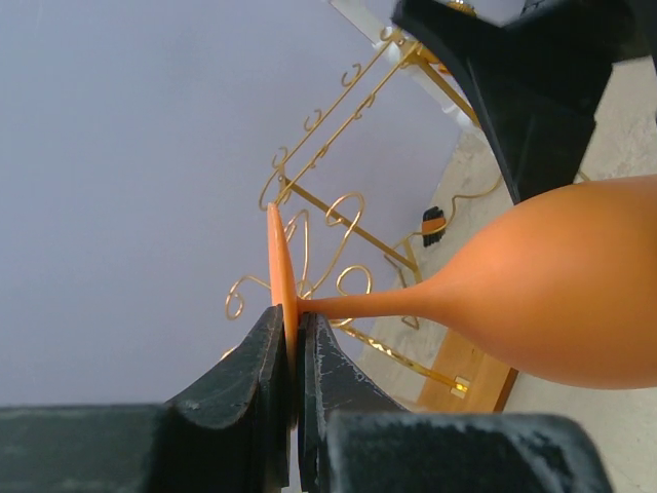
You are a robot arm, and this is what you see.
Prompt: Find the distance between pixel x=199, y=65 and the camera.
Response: 0.656 metres

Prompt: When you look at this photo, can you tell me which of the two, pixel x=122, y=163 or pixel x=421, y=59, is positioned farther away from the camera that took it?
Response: pixel x=122, y=163

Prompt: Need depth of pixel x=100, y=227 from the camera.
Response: 0.614 metres

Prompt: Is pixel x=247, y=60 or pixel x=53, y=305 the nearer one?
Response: pixel x=53, y=305

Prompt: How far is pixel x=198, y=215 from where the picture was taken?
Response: 0.674 metres

